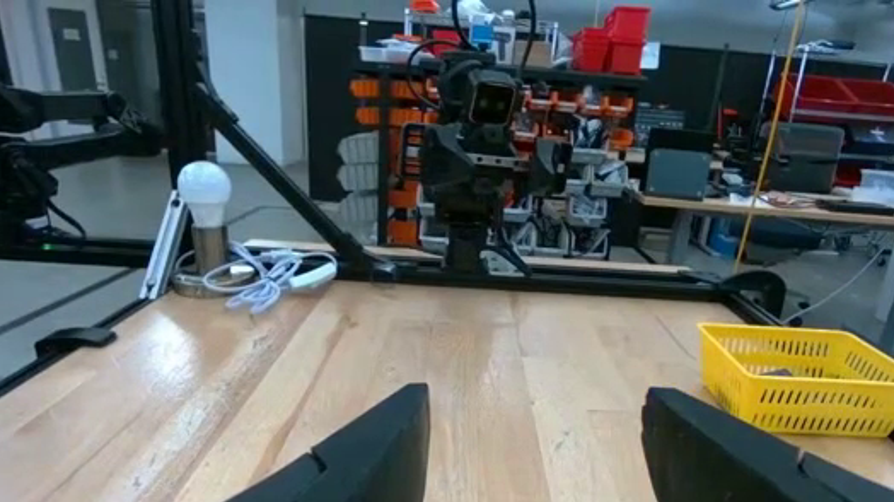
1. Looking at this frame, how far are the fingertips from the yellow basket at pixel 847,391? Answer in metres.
0.422 m.
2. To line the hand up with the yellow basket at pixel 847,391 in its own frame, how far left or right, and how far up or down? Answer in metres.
0.275 m right; 0.153 m down.
